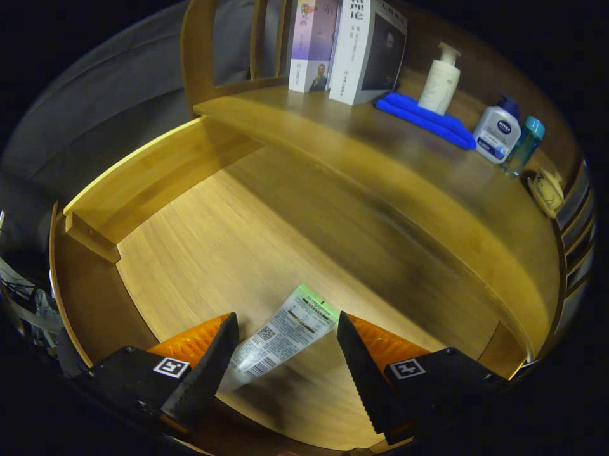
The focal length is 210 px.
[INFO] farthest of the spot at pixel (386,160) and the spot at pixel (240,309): The spot at pixel (240,309).
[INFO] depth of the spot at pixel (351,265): 21 cm.
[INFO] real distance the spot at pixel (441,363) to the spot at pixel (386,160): 15 cm.
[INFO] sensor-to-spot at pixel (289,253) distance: 20 cm.
